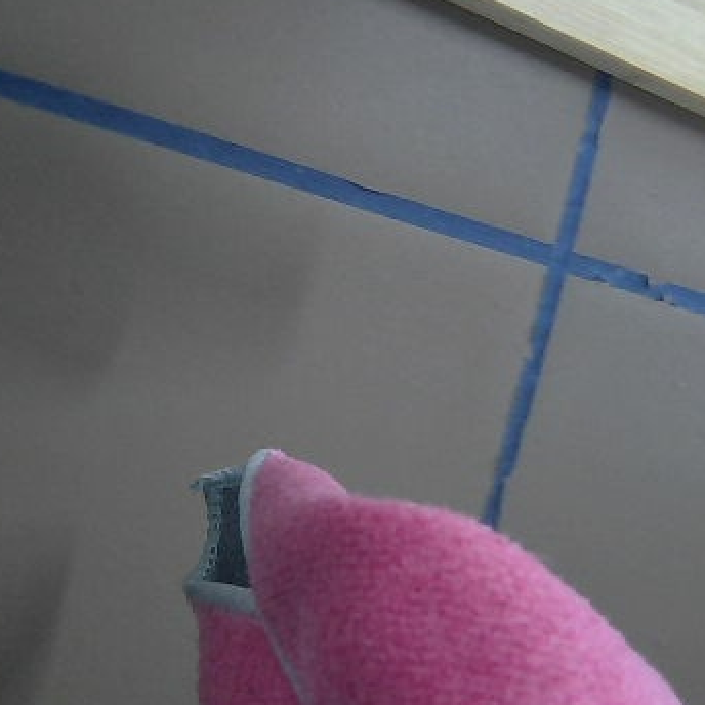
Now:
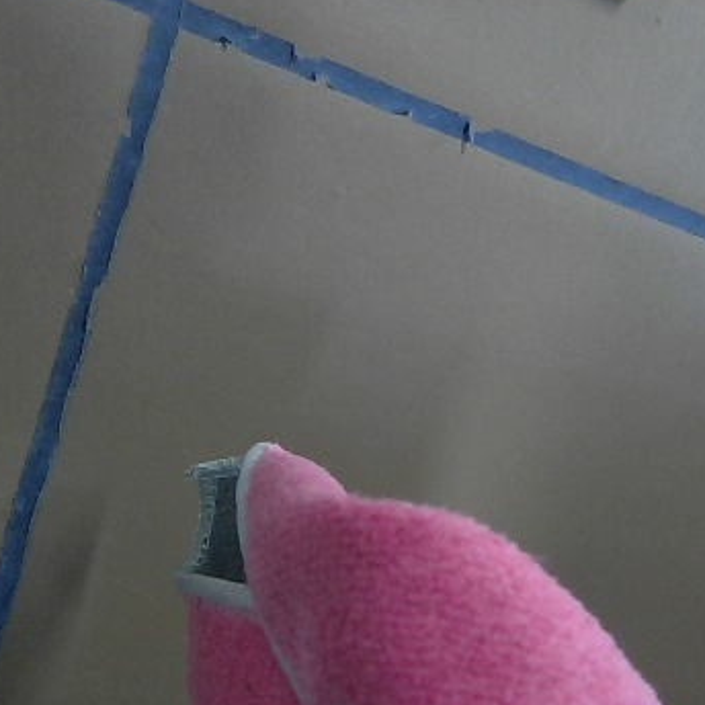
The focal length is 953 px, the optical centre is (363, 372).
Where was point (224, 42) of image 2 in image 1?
[598, 279]
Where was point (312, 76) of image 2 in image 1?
[661, 298]
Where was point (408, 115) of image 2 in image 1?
out of view
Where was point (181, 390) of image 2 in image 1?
[565, 554]
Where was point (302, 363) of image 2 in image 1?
[653, 526]
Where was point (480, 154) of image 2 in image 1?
out of view
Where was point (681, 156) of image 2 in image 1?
out of view
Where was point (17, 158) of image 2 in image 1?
[455, 384]
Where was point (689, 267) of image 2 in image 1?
out of view
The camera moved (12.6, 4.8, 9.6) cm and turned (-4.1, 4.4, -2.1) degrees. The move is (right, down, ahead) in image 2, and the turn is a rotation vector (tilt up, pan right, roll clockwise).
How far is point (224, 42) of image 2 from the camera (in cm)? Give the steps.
In image 1: (598, 279)
Lens distortion: small
With the camera's turn undone = (598, 279) rotated by (4.1, -4.4, 2.1) degrees = (528, 219)
Parallax in x = 528 - 224 = 304 px
Pixels from centre = 528 - 363 = 165 px
Depth = (focal length × move right - pixels from centre × move ahead) / parallax = (953 × 12.6 - 165 × 9.6) / 304 = (12007.8 - 1584) / 304 = 10423.8 / 304 = 34.3 cm
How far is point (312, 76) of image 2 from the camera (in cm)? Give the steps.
In image 1: (661, 298)
Lens distortion: small
With the camera's turn undone = (661, 298) rotated by (4.1, -4.4, 2.1) degrees = (588, 241)
Parallax in x = 588 - 312 = 276 px
Pixels from centre = 588 - 363 = 225 px
Depth = (focal length × move right - pixels from centre × move ahead) / parallax = (953 × 12.6 - 225 × 9.6) / 276 = (12007.8 - 2160) / 276 = 9847.8 / 276 = 35.7 cm
